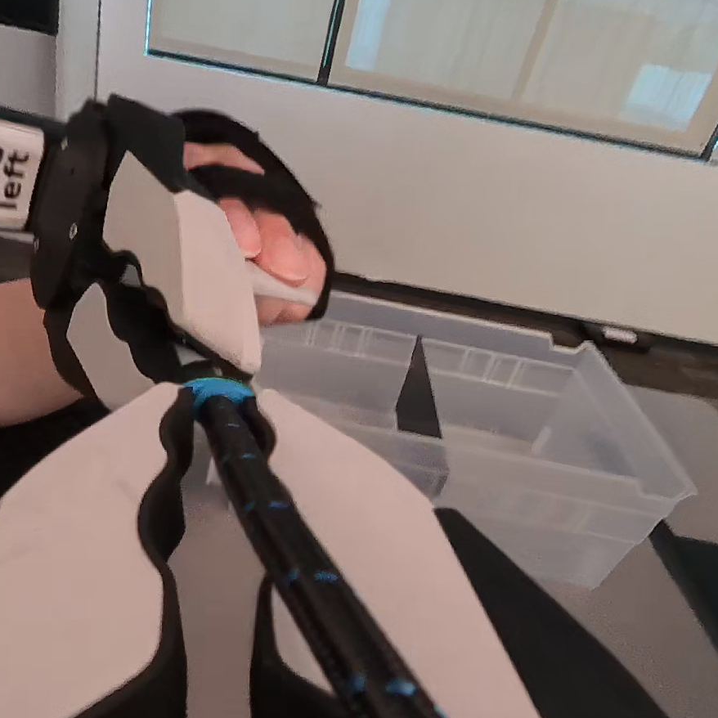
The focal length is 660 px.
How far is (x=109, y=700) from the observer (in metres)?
0.061

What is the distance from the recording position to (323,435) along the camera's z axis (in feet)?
0.364

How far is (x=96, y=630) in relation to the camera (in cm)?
6.9

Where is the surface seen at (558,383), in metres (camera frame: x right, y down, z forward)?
(0.168, 0.028, 0.631)

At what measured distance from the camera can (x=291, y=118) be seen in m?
2.780

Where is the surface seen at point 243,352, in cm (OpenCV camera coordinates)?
(-2.9, -0.1, 15.6)

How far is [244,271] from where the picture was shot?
0.560 feet

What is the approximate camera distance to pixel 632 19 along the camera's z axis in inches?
111.39

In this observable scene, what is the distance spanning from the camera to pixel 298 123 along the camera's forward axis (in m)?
2.791

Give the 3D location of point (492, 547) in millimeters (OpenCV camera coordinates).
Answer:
(17, 26, 92)

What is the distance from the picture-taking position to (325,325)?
599 millimetres

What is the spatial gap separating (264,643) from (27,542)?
0.116 feet

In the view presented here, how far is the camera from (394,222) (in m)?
2.995
